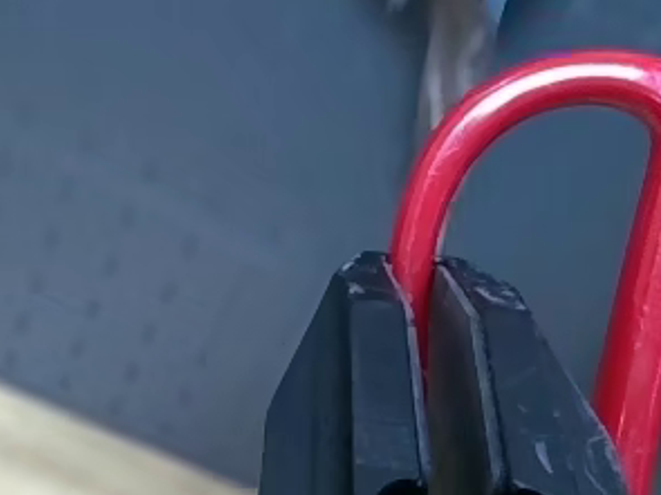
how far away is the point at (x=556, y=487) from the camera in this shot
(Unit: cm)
7.8

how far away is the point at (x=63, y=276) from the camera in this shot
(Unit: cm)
34.2

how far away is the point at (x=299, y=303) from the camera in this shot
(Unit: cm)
33.3

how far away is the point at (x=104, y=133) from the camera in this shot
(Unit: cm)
30.4

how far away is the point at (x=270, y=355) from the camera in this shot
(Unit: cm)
34.9

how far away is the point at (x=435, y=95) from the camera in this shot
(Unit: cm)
26.5

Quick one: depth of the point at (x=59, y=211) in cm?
32.5

